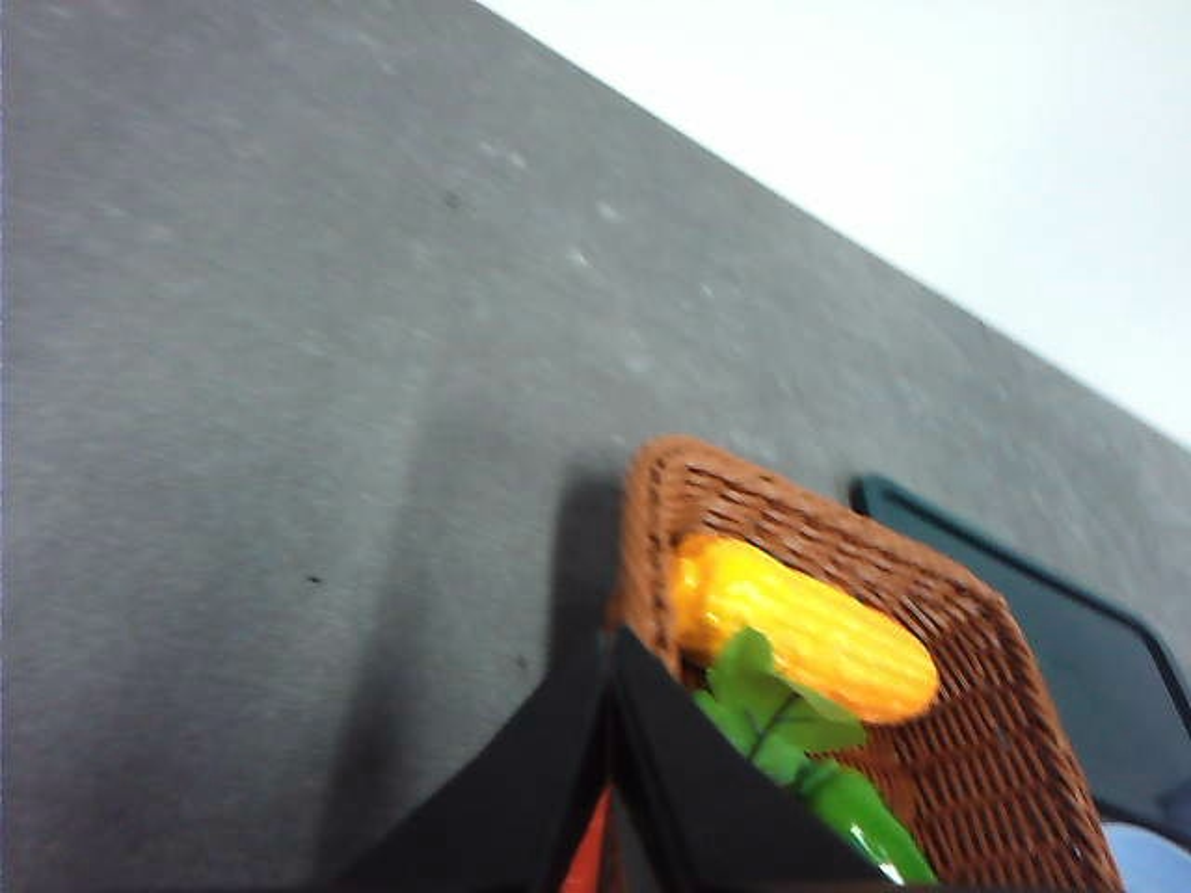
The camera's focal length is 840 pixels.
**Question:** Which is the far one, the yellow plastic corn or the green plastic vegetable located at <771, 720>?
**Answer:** yellow plastic corn

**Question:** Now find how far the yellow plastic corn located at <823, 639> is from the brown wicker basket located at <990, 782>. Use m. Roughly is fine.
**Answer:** 0.10

